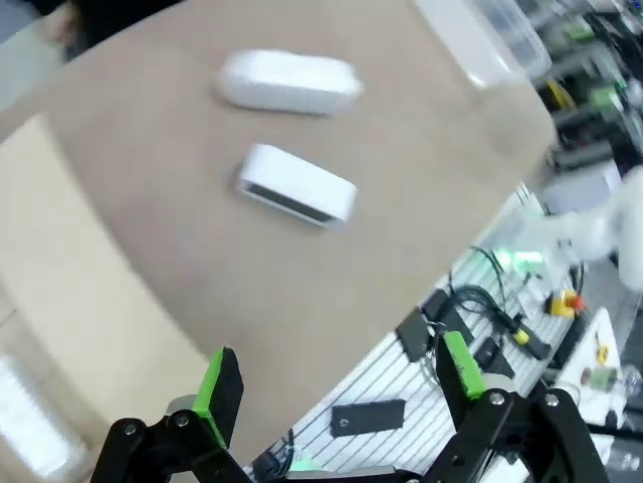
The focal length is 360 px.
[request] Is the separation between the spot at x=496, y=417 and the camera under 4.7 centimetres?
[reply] No.
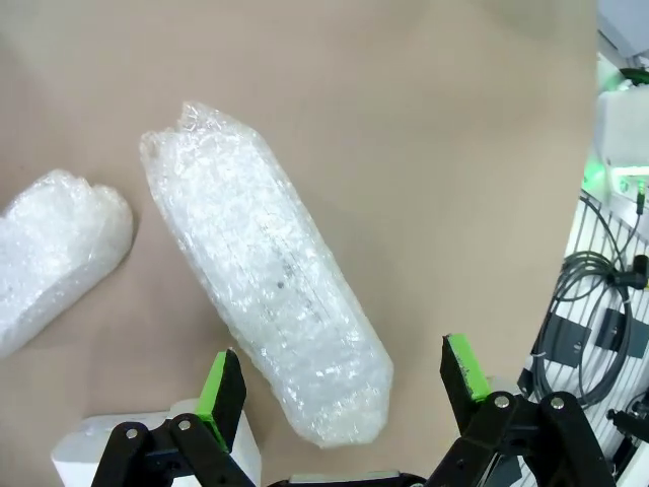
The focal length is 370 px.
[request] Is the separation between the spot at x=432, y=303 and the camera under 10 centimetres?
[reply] No.
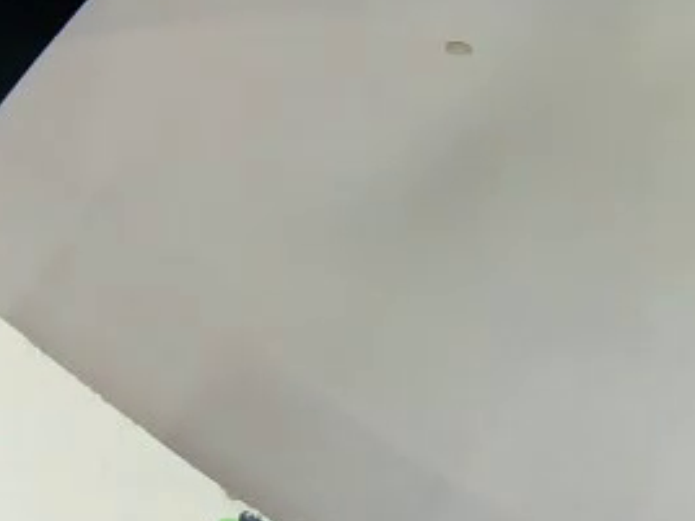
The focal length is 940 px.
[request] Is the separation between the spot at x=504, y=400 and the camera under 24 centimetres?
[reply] No.
